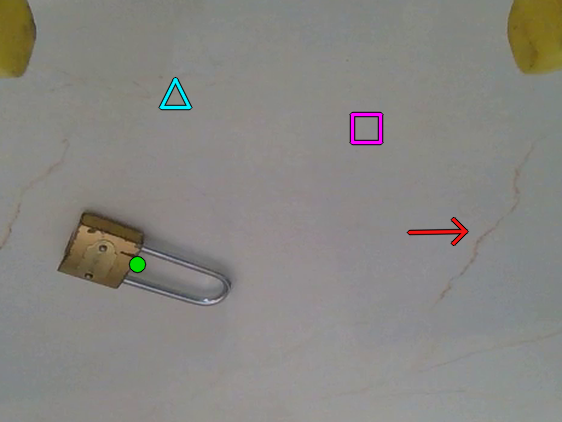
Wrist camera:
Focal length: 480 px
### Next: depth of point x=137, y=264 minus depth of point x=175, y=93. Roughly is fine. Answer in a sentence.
Point x=137, y=264 is farther by 2 inches.

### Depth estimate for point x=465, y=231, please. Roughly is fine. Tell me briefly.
9 inches from the camera.

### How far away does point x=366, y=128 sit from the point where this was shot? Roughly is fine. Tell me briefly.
Depth: 7 inches.

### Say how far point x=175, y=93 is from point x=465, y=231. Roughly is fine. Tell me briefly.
About 6 inches, straight-line.

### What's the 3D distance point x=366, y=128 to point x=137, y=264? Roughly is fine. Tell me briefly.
About 5 inches apart.

